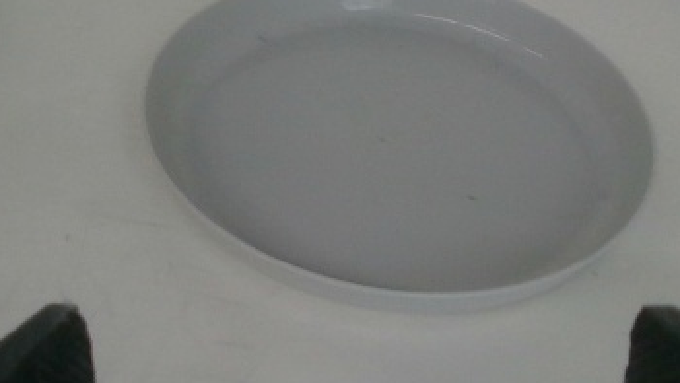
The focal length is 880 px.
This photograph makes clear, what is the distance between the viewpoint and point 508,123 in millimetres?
340

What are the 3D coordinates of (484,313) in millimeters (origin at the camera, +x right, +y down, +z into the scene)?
(44, 37, 272)

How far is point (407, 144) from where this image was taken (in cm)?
32.6

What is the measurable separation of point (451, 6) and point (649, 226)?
129 millimetres

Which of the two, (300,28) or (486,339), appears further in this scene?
(300,28)

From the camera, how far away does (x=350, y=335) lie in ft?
0.86

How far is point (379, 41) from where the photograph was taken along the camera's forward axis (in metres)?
0.37

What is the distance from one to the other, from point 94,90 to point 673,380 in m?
0.27

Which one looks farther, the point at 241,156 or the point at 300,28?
the point at 300,28

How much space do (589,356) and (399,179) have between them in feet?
0.29

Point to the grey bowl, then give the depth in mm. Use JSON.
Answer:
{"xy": [399, 140], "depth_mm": 327}

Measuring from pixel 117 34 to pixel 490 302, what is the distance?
197 mm

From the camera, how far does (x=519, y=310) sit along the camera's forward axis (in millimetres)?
275

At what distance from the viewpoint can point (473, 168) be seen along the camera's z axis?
0.32 m

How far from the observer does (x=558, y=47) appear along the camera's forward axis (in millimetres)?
361

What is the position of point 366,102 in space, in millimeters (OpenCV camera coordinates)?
(10, -35, 342)

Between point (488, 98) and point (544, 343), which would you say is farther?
point (488, 98)

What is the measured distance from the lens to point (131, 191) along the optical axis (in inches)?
11.69
